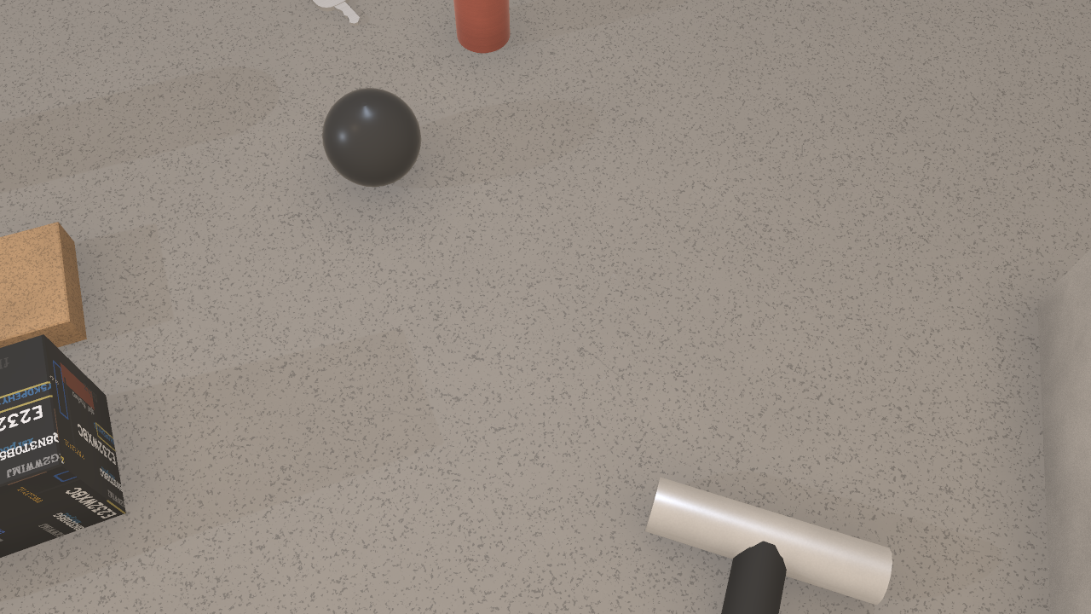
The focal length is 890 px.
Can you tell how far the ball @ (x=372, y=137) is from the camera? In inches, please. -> 19.3
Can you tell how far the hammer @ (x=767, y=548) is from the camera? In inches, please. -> 15.9
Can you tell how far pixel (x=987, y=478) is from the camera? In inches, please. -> 17.7
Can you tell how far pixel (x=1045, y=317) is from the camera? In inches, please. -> 19.2
